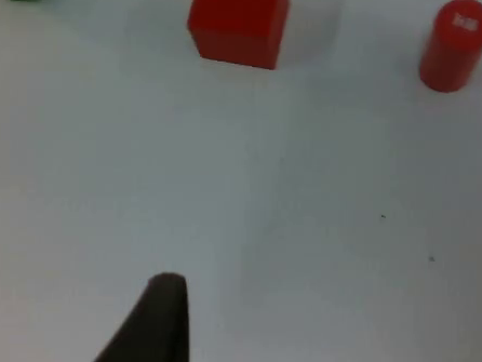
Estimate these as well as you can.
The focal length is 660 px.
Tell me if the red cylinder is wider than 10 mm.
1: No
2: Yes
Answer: 2
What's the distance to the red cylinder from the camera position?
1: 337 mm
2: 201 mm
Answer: 1
